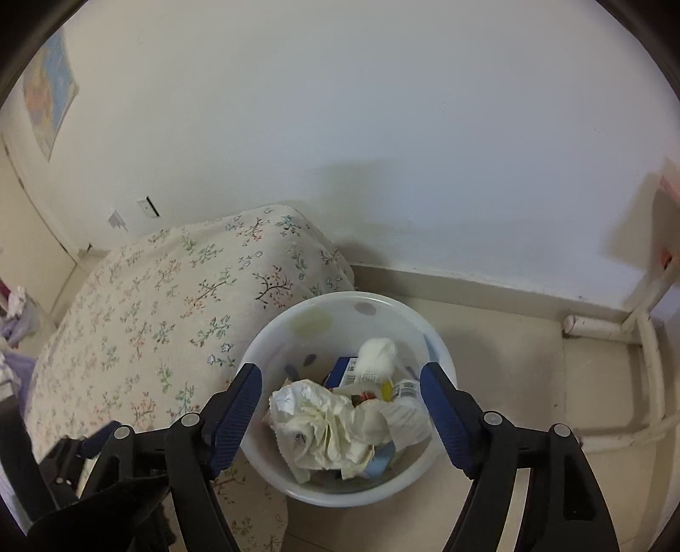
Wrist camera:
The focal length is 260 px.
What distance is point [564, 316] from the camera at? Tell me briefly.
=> From the viewpoint of this photo, point [564, 316] is 441 mm away.
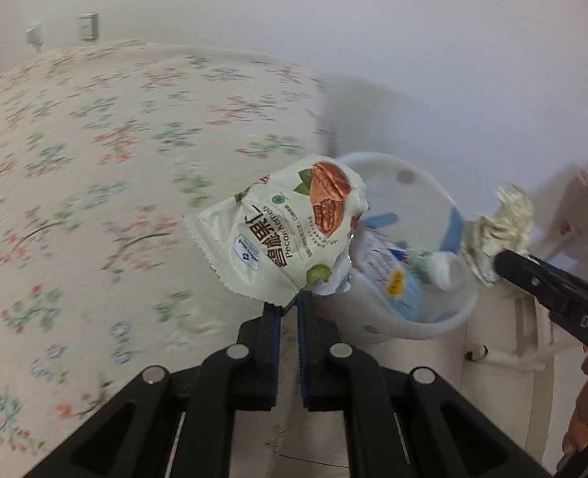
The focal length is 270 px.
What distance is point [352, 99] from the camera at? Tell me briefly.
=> From the viewpoint of this photo, point [352, 99] is 467 mm away.
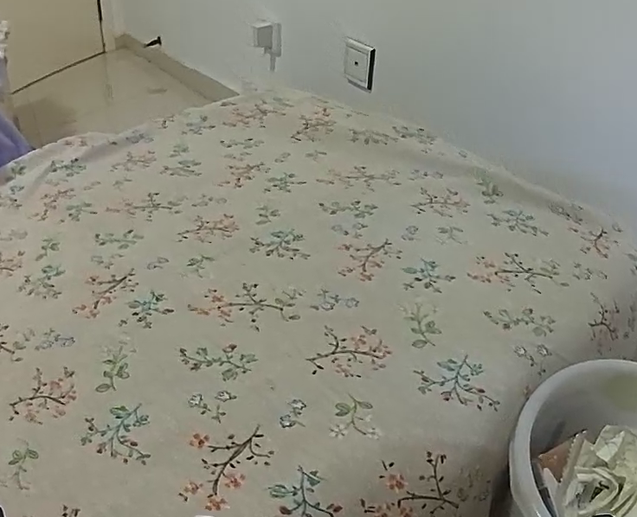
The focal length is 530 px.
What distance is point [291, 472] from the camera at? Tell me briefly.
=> From the viewpoint of this photo, point [291, 472] is 268 mm away.
